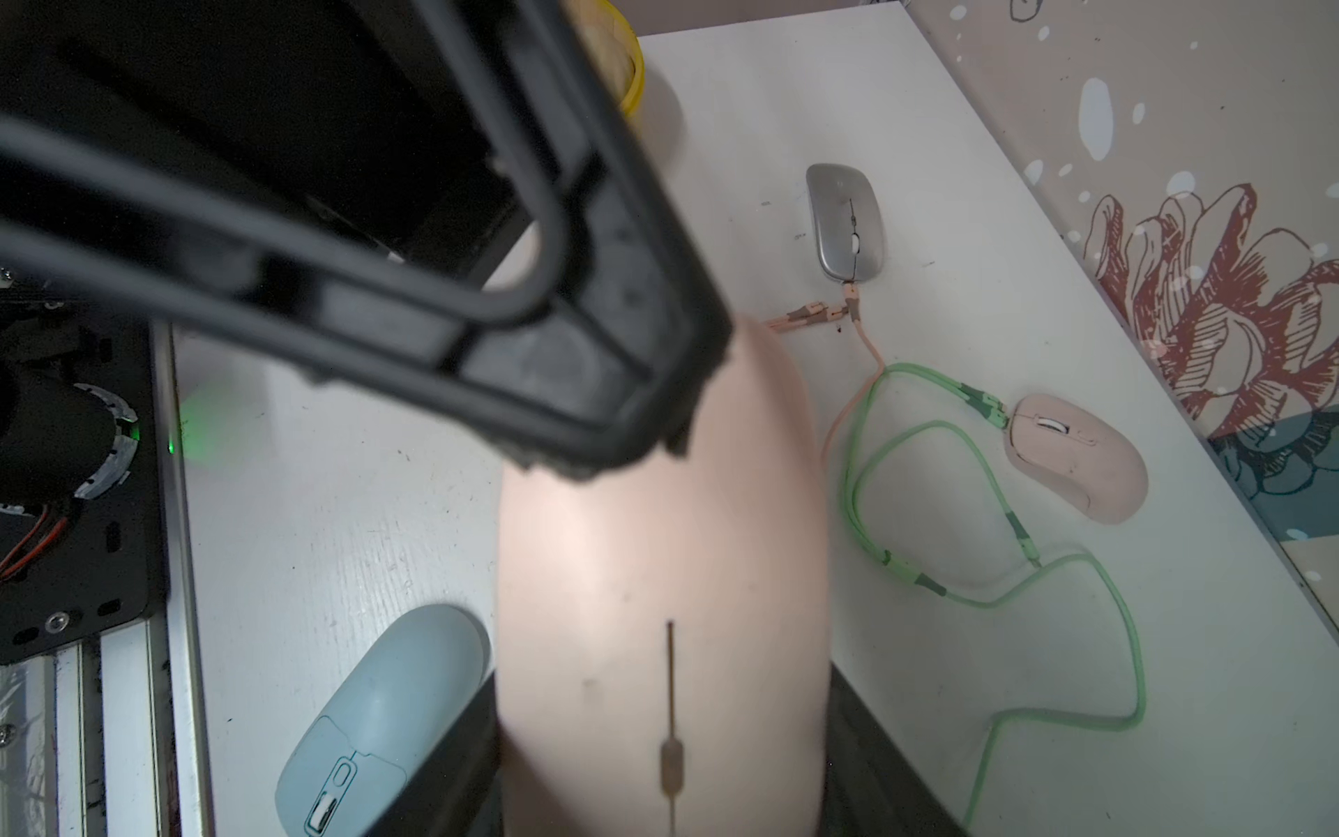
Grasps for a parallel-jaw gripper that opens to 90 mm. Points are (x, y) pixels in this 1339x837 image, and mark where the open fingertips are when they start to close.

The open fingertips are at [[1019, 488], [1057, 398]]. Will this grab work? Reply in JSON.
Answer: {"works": true}

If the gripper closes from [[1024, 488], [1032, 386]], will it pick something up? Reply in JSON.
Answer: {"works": true}

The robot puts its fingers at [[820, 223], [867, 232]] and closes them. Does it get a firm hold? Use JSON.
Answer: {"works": false, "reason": "too_narrow"}

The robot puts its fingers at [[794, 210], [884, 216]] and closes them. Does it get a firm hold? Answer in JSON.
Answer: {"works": true}

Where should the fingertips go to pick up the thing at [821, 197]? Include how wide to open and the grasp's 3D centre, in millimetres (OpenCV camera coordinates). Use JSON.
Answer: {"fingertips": [[799, 232], [891, 238]], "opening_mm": 83, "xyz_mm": [152, -140, 397]}

